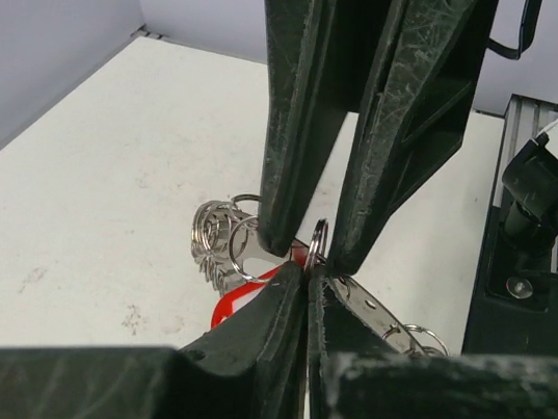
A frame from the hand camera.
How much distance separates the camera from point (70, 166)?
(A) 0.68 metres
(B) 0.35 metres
A
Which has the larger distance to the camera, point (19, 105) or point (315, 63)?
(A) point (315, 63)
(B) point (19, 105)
B
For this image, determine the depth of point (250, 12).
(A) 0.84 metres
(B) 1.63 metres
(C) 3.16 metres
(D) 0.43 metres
A
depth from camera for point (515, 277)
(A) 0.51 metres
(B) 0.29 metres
A
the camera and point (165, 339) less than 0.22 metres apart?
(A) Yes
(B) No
B
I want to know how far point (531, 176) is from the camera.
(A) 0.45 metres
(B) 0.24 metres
A
